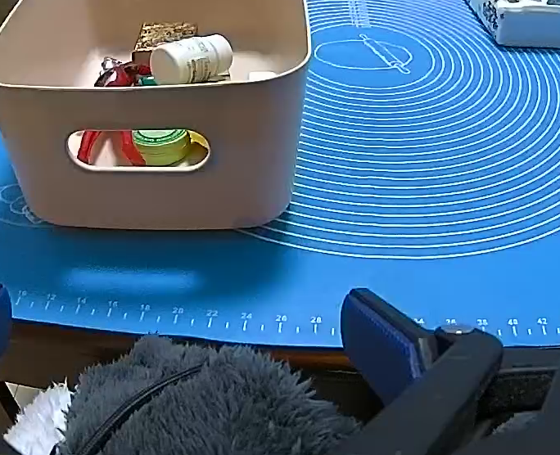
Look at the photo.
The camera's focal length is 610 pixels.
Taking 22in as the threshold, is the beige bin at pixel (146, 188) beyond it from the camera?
No

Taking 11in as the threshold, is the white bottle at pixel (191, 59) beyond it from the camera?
Yes

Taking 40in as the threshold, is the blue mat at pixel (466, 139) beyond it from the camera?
No

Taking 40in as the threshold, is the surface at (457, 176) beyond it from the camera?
No

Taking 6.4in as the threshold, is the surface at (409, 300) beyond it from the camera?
Yes

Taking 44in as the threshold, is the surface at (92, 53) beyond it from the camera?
No

